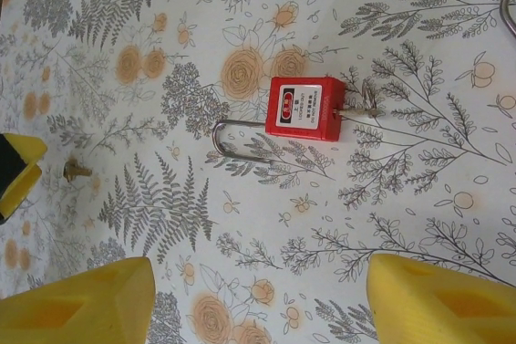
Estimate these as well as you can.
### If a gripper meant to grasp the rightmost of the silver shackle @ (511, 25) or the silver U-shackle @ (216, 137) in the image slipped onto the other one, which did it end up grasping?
the silver U-shackle

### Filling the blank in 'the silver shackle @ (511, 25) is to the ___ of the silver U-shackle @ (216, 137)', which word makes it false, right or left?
left

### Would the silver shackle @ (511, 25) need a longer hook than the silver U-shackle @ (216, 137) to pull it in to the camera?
no

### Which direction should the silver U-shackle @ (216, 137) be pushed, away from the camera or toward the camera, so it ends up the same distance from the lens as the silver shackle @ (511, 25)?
toward the camera

